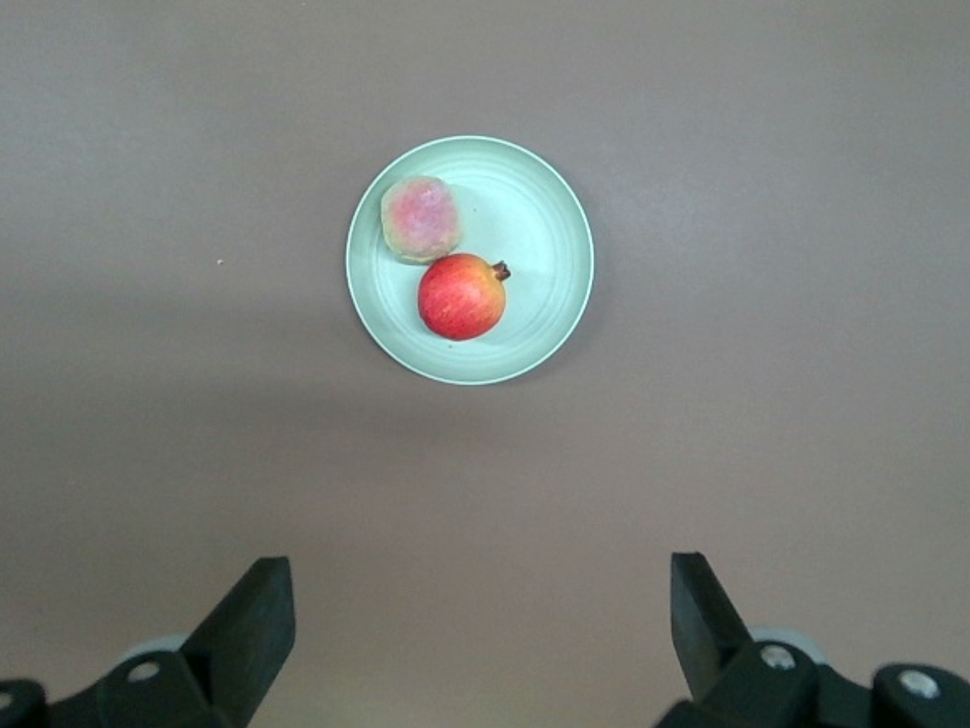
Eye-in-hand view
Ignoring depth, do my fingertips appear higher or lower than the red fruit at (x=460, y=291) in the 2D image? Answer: lower
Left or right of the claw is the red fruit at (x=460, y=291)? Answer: left
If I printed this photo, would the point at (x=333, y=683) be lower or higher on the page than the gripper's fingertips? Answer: lower
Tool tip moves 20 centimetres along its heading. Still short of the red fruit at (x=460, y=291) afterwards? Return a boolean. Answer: true
